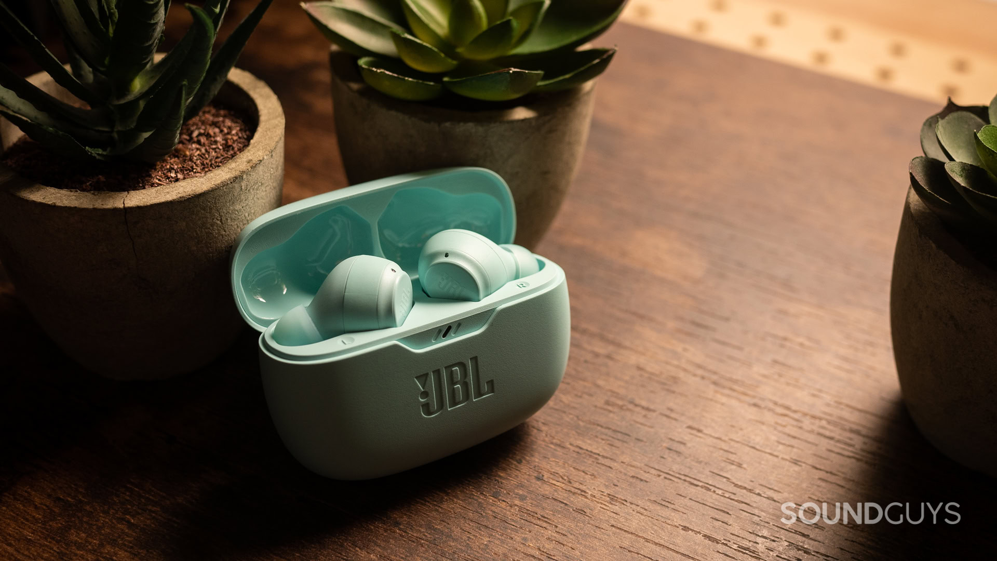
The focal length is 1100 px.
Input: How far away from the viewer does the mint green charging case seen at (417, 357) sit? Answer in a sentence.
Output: Measured from the camera, the mint green charging case seen at (417, 357) is 20.5 cm away.
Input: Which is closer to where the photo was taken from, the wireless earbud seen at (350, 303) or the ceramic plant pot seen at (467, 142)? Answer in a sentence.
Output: In the depth comparison of the wireless earbud seen at (350, 303) and the ceramic plant pot seen at (467, 142), the closer one is the wireless earbud.
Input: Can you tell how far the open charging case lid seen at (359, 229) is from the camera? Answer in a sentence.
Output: The estimated depth of the open charging case lid seen at (359, 229) from the camera is 22.9 cm.
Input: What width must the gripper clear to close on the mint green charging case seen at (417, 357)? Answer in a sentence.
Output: From the image, the width of the mint green charging case seen at (417, 357) is estimated at 6.1 cm.
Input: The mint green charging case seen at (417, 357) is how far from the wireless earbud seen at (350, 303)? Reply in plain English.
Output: Straight-line distance, the wireless earbud seen at (350, 303) to the mint green charging case seen at (417, 357): 1.6 cm.
